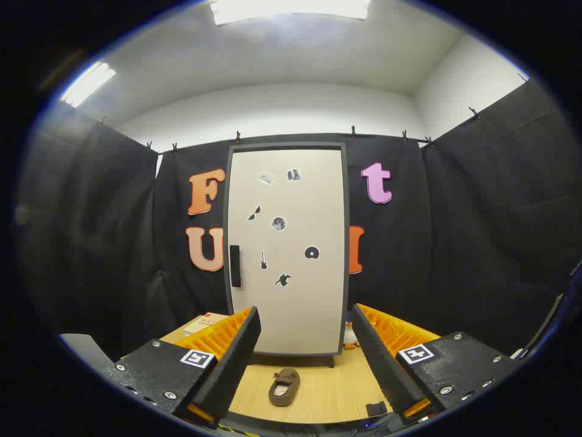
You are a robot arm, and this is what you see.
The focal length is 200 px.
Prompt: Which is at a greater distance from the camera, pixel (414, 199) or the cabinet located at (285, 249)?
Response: When pixel (414, 199) and the cabinet located at (285, 249) are compared by camera distance, the farther is pixel (414, 199).

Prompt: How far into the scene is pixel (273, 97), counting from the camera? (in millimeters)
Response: The distance from the camera to pixel (273, 97) is 1577 mm.

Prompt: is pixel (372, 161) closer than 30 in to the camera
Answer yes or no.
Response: No

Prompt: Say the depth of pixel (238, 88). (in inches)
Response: From where the picture was taken, pixel (238, 88) is about 64.6 in away.

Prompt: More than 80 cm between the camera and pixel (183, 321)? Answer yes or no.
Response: Yes

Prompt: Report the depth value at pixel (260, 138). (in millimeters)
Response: Seen from the camera, pixel (260, 138) lies at a depth of 1220 mm.

